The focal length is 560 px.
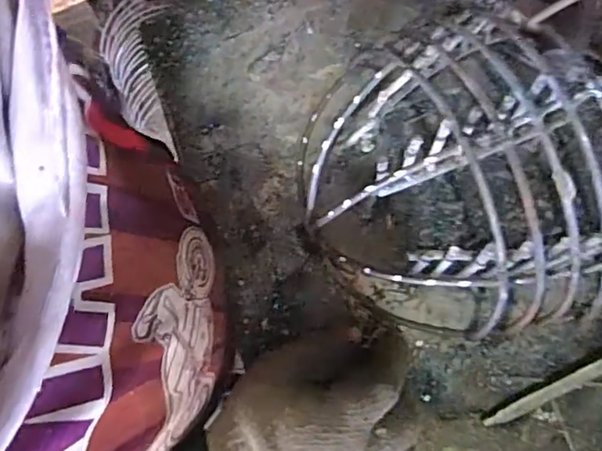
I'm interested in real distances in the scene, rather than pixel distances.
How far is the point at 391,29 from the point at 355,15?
0.033 metres

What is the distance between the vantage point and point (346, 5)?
1.446 feet

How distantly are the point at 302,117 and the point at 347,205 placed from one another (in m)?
0.102

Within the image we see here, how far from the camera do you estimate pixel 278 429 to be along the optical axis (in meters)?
0.326

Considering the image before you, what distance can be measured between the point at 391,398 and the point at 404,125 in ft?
0.661

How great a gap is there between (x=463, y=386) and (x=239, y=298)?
16.5 centimetres

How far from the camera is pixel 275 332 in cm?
39.5

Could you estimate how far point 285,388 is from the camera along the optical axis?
342mm

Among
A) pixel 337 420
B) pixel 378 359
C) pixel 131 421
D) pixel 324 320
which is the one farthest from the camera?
pixel 324 320

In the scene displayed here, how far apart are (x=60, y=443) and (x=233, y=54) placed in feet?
0.981

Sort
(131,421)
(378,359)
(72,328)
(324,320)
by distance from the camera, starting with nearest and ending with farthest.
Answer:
1. (72,328)
2. (131,421)
3. (378,359)
4. (324,320)

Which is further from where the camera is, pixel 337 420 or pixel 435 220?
pixel 435 220

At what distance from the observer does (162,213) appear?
30.4cm

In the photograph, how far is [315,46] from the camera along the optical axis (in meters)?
0.436

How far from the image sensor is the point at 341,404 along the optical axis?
0.324 metres

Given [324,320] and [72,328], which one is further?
[324,320]

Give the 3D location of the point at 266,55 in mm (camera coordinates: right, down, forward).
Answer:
(-27, -136, 432)

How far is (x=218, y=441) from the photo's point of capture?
0.338 m

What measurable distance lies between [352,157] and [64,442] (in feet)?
0.871

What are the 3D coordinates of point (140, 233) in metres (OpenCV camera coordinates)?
(-0.080, 0.003, 0.287)

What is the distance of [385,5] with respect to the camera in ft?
1.447

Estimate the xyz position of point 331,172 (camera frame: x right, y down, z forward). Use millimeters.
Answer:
(23, -41, 418)
